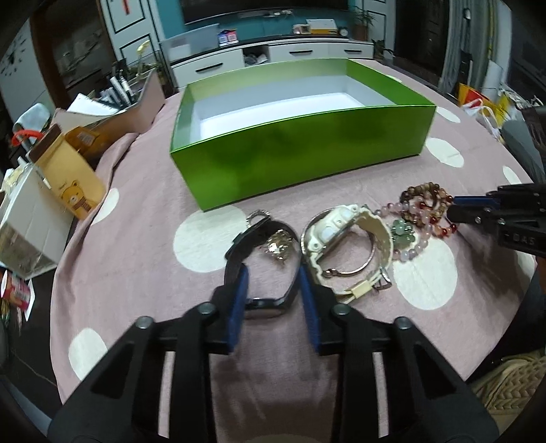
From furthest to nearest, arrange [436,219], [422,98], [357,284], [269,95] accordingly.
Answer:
[269,95] → [422,98] → [436,219] → [357,284]

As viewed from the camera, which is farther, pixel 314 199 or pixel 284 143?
pixel 314 199

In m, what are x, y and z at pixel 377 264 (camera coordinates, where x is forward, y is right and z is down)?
(0.147, 0.082, 0.038)

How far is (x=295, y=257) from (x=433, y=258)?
12.4cm

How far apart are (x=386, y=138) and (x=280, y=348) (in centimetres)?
21.1

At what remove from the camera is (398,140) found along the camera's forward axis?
0.188 metres

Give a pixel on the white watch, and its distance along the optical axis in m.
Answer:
(345,245), 0.160 m

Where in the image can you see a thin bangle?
[355,269]

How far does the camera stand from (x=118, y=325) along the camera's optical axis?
131 millimetres

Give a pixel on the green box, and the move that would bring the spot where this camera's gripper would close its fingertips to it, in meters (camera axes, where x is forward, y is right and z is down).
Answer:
(300, 160), offset (0.048, 0.025, -0.083)

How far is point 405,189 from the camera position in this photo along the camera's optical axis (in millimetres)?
188

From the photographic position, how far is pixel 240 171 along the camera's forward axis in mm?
170

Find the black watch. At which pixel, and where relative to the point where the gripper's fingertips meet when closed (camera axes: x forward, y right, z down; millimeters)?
[263,259], offset (31, -7, -1)

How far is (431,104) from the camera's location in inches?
6.38

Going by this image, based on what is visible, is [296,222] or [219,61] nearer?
[296,222]

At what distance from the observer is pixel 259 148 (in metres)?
0.158

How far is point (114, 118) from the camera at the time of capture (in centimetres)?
27.1

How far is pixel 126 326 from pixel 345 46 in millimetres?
2421

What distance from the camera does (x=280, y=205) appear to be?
0.191m

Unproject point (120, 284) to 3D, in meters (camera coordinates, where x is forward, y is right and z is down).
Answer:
(0.155, -0.147, 0.066)

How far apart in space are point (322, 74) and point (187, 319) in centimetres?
38.2
